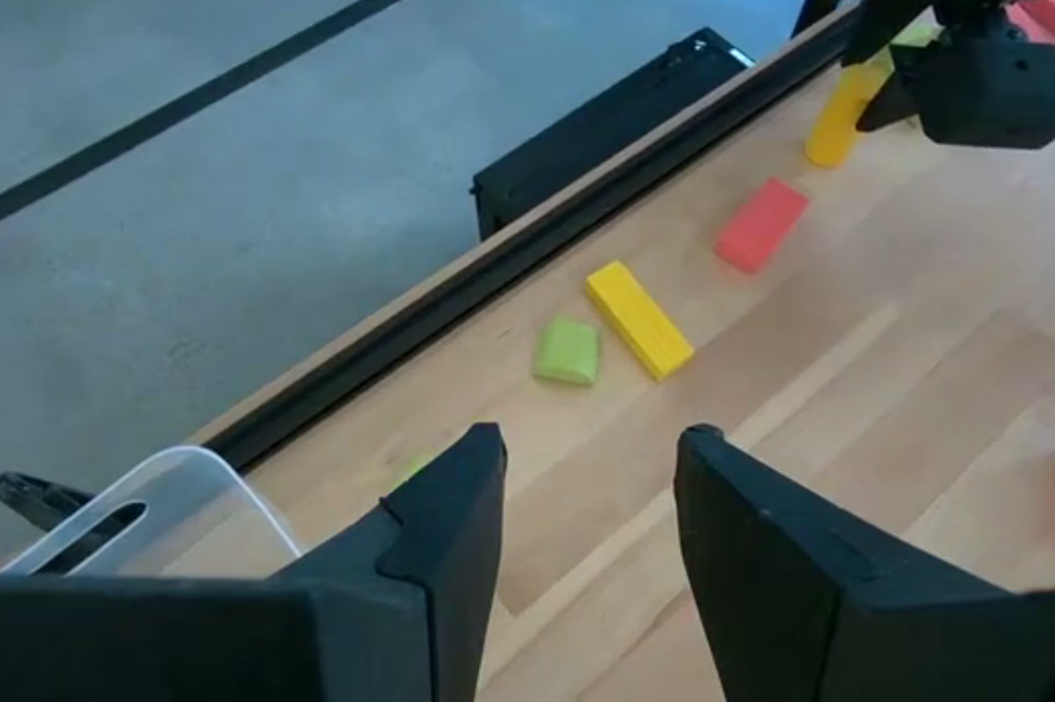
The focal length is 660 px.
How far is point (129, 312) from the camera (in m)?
1.29
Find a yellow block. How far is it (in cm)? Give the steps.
Location: (635, 316)
Edges: (599, 270), (677, 367)
Size in pixels = √((677 - 599)² + (367 - 270)²) = 124 px
Actual size ≈ 7.3 cm
Depth = focal length × actual size / size in pixels = 660 × 7.3 / 124 = 38.9 cm
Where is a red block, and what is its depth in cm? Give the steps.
Location: (760, 226)
Edges: (739, 210), (782, 240)
Size in pixels = √((782 - 739)² + (240 - 210)²) = 52 px
Actual size ≈ 3.2 cm
Depth = focal length × actual size / size in pixels = 660 × 3.2 / 52 = 40.6 cm
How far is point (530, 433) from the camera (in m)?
0.36
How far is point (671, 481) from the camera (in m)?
0.35
